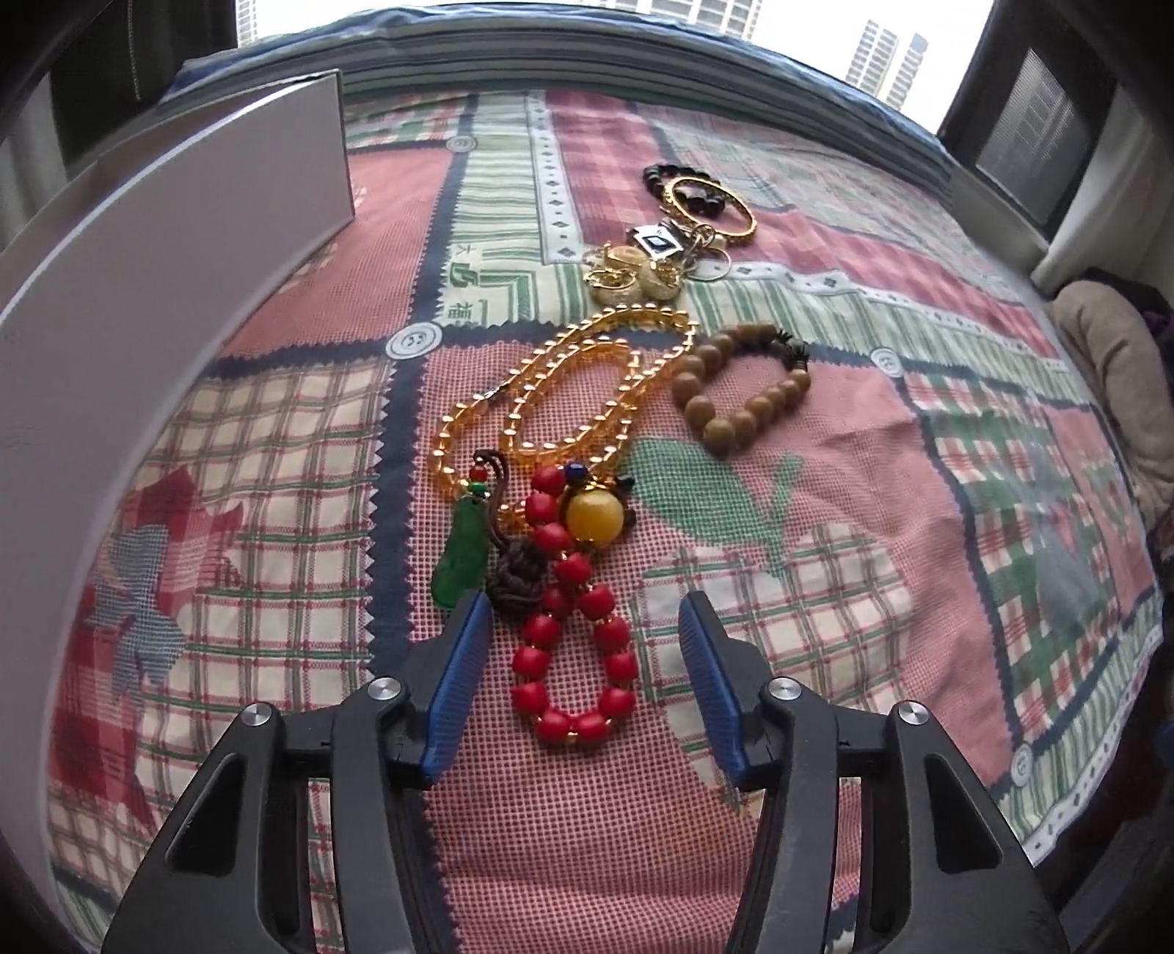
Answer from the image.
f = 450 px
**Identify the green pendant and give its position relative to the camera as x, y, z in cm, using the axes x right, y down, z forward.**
(-3.4, 2.2, 12.4)

